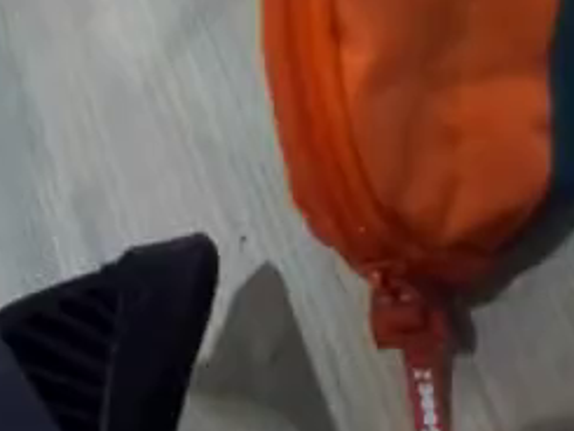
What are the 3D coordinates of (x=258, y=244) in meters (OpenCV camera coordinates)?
(-0.007, 0.008, 0.243)

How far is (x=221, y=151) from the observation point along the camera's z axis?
25.0cm

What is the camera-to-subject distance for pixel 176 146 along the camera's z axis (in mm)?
255

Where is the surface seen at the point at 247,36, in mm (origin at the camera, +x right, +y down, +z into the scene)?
(-11, -52, 251)

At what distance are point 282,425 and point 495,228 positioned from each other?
0.293 feet

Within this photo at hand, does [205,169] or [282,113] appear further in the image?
[205,169]

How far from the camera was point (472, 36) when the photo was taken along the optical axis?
0.562ft

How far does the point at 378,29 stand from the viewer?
0.155 meters

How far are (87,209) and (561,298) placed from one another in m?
0.139

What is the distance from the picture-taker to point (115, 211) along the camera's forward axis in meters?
0.260

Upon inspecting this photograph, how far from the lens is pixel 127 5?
0.873ft

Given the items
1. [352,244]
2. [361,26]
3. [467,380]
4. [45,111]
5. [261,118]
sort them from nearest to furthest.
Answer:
[361,26] < [352,244] < [467,380] < [261,118] < [45,111]

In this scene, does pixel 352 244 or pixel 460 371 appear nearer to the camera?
pixel 352 244

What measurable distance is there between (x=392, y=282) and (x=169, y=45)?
0.375ft

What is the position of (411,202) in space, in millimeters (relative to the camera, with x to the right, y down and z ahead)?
(25, -3, 167)

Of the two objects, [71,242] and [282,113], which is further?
[71,242]

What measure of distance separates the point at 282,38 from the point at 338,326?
100mm

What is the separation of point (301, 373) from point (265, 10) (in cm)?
11.2

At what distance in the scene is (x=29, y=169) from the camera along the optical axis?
27.2 cm

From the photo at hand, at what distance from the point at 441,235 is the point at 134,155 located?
0.117m

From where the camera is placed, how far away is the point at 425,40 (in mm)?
163

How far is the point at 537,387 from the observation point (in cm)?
21.2

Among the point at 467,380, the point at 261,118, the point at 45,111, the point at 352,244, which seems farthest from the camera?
the point at 45,111
